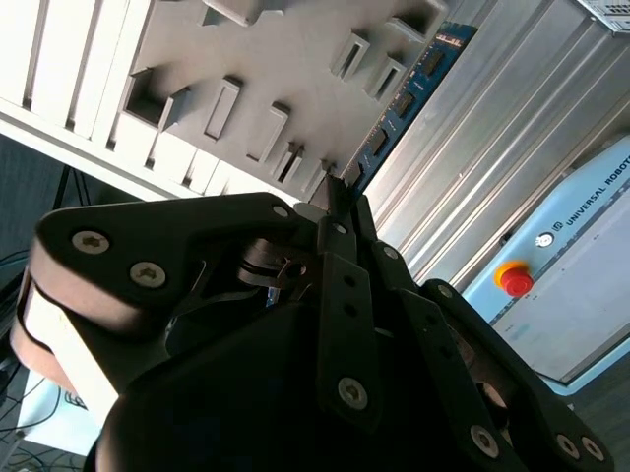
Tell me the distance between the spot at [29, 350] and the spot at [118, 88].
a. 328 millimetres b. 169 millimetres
a. 328 millimetres

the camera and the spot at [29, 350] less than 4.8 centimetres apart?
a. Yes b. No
b. No

